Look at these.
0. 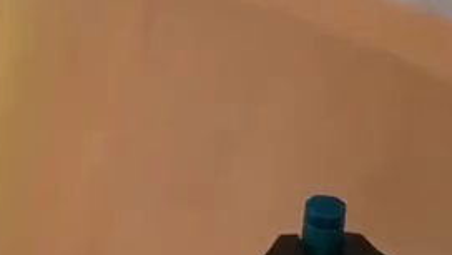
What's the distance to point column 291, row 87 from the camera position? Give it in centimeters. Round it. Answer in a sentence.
Point column 291, row 87 appears at a camera distance of 19 centimetres.
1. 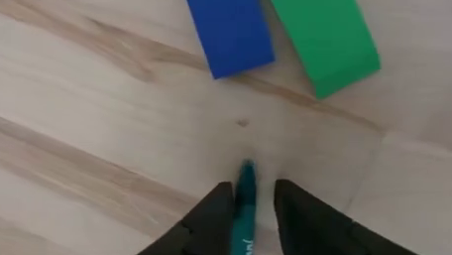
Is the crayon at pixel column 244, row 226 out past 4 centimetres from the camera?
Yes
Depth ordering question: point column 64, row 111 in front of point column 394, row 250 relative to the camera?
No
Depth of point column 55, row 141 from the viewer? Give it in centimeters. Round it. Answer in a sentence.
In this image, the depth of point column 55, row 141 is roughly 11 centimetres.
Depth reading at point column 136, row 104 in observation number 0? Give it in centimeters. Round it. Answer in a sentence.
The range from the camera to point column 136, row 104 in observation number 0 is 21 centimetres.
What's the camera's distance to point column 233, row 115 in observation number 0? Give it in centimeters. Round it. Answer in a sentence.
Measured from the camera, point column 233, row 115 in observation number 0 is 20 centimetres away.
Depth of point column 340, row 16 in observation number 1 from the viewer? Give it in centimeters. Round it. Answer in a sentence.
The range from the camera to point column 340, row 16 in observation number 1 is 8 centimetres.
